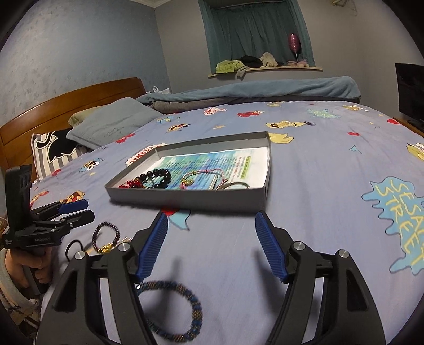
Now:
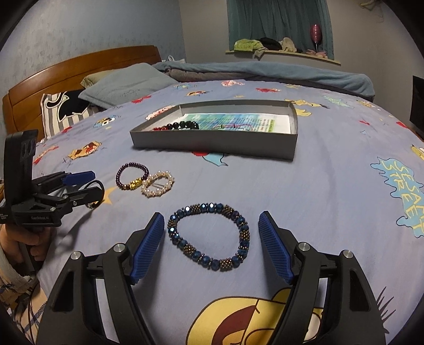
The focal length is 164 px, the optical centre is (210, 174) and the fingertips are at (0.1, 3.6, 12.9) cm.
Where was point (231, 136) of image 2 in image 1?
[193, 196]
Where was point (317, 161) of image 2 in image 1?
[295, 211]
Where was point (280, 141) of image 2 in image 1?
[246, 195]
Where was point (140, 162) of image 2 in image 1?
[113, 222]
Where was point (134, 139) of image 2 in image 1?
[110, 193]
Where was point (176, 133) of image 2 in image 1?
[145, 192]
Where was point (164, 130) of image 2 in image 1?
[133, 187]
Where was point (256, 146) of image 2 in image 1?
[222, 202]
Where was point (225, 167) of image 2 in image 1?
[187, 233]
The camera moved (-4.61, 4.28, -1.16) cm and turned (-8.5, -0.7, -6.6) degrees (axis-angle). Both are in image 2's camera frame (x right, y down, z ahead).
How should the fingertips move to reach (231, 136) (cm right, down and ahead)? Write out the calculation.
Same point in image 1: (193, 196)
Lens distortion: small
Without the rotation = (193, 196) rotated by (8.5, 0.7, 6.6) degrees = (194, 170)
Shift in x = 194 − 231 = -37 px
Pixels from centre = 194 − 210 = -16 px
Depth = (focal length × move right − pixels from centre × move ahead) ÷ shift = (164 × (-4.61) − (-16) × (-1.16)) ÷ (-37) = (-756.04 − 18.56) ÷ (-37) = -774.6 ÷ (-37) = 20.9 cm
Right of the camera ≈ 2.8 cm
Down from the camera ≈ -5.0 cm
Offset = (right, down, depth) − fingertips = (2.8, -5.0, 20.9) − (0.1, 3.6, 12.9) = (2.7, -8.6, 8.0) cm
Between the fingers? no
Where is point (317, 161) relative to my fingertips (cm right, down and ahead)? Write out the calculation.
Same point in image 1: (295, 211)
Lens distortion: too large to triangulate
Depth ≈ 17.7 cm
Right of the camera ≈ 13.9 cm
Down from the camera ≈ -1.7 cm
Offset = (right, down, depth) − fingertips = (13.9, -1.7, 17.7) − (0.1, 3.6, 12.9) = (13.8, -5.3, 4.8) cm
Between the fingers? no
